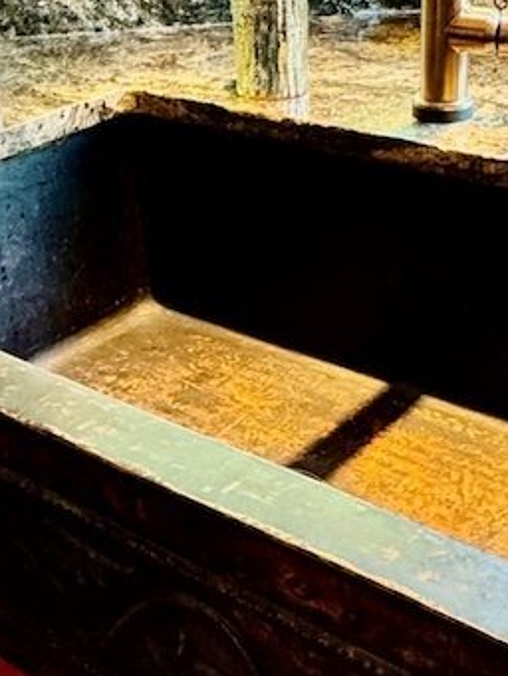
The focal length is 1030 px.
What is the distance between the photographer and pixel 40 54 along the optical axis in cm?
127

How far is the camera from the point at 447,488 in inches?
37.0

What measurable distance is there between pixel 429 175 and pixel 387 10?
0.49 metres

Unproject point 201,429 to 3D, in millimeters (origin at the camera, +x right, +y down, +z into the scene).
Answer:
(-51, 90, 1021)

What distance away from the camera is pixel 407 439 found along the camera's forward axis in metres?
1.02

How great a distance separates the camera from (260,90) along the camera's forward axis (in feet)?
3.55

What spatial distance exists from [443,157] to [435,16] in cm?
13

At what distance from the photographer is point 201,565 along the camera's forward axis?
60 cm

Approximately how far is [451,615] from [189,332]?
0.77 m

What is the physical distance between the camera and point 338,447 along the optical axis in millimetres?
1004

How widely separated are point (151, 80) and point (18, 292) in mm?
284

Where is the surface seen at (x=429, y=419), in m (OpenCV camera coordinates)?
(0.18, 0.08, 1.06)

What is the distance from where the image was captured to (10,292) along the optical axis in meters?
1.11

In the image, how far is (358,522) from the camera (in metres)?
0.54

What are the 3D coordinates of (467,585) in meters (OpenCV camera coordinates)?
(0.10, 0.12, 0.50)

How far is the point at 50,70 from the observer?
1.22 m
